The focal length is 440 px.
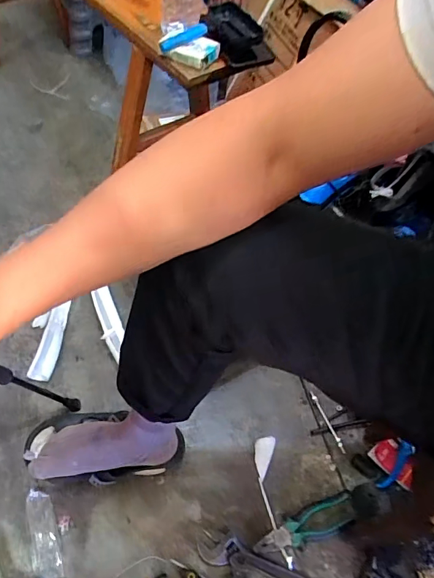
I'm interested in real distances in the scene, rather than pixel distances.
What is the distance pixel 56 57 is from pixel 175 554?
153.9cm

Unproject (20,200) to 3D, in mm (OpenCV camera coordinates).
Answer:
(-546, -239, 1153)

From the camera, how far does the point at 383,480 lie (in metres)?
0.793

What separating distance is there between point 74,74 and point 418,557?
1473 mm

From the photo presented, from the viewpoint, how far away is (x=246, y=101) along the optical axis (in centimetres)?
34.0

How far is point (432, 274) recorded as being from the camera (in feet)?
1.498

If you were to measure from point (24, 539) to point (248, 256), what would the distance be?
603 mm

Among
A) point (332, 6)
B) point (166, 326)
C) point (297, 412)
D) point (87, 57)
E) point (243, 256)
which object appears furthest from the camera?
point (87, 57)

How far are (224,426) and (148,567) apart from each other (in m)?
0.280

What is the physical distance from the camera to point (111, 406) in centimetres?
79.5

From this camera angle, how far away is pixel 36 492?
25.97 inches

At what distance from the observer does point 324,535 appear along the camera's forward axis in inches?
27.80

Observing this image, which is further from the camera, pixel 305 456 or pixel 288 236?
pixel 305 456

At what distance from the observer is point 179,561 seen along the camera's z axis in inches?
25.56

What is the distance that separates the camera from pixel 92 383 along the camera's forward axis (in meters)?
0.813

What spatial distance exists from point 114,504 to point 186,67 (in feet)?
2.403

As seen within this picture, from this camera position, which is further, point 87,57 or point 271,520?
point 87,57

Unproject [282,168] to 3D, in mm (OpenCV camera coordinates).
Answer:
(40, -81, 333)

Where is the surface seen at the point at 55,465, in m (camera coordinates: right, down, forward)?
(-0.261, 0.288, 0.636)

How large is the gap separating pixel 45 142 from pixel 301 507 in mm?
1142

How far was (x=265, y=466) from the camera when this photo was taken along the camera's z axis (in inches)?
30.33

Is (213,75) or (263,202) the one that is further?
(213,75)

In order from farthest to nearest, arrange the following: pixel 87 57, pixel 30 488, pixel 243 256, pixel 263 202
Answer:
pixel 87 57, pixel 30 488, pixel 243 256, pixel 263 202
